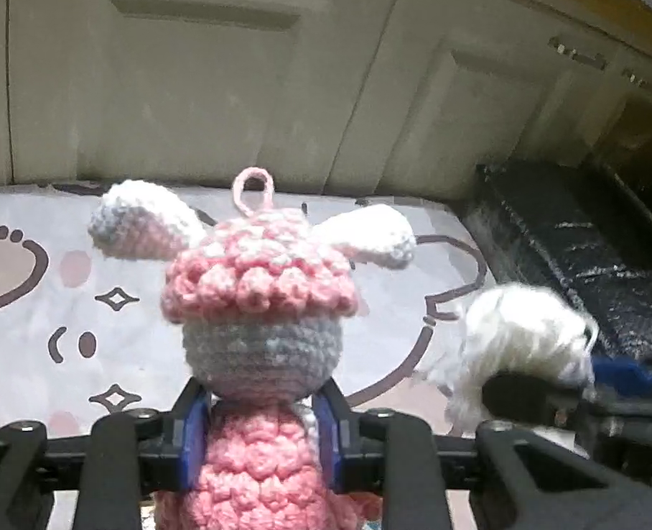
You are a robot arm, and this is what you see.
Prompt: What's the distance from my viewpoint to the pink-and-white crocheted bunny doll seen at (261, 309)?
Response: 12.2 cm.

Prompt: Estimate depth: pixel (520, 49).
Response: 55.1 cm.

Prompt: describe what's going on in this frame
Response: A crocheted doll with floppy ears, a pink hat and a pink outfit is between two black gripper fingers with blue pads. Behind it is a pale surface printed with cartoon-like faces and sparkles, with a fluffy white bundle to the right. Light paneled doors run along the back, and something shiny and black sits at the right.

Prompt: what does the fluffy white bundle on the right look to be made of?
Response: It looks like white yarn or a similar soft fiber.

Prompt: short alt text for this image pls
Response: Crocheted doll between black gripper fingers

